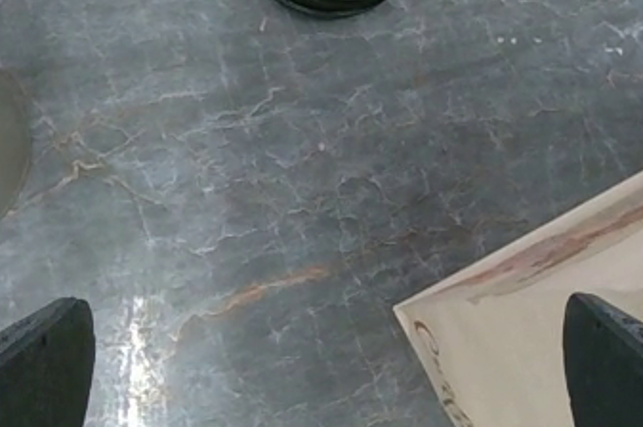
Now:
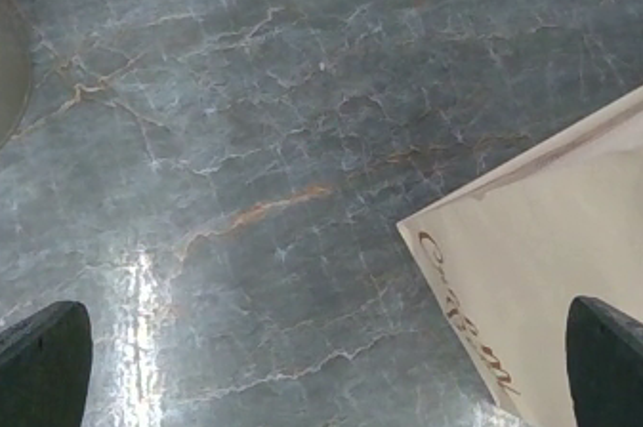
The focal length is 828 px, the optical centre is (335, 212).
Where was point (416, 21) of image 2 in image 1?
[417, 103]
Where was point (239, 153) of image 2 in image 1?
[236, 232]
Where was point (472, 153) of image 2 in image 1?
[470, 236]
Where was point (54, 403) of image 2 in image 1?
on the gripper
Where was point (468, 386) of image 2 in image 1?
out of view
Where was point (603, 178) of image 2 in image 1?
hidden
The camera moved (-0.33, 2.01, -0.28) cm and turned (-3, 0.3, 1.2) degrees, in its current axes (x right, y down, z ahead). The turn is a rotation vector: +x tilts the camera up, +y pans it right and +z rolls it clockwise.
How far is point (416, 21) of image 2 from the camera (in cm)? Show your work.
Match in image 1: (417, 103)
Lens distortion: small
Without the rotation = (417, 103) rotated by (3, -0.3, -1.2) degrees = (411, 57)
Shift in y = 57 - 21 = 36 px
Pixels from centre = 57 - 212 = -155 px
Depth = (focal length * move down - pixels from centre * move ahead) / shift = (828 * 2.01 - (-155) * (-0.28)) / 36 = (1664.28 - 43.4) / 36 = 1620.88 / 36 = 45.0 cm
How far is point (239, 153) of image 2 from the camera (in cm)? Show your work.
Match in image 1: (236, 232)
Lens distortion: small
Without the rotation = (236, 232) rotated by (3, -0.3, -1.2) degrees = (232, 191)
Shift in y = 191 - 153 = 38 px
Pixels from centre = 191 - 212 = -21 px
Depth = (focal length * move down - pixels from centre * move ahead) / shift = (828 * 2.01 - (-21) * (-0.28)) / 38 = (1664.28 - 5.88) / 38 = 1658.4 / 38 = 43.6 cm
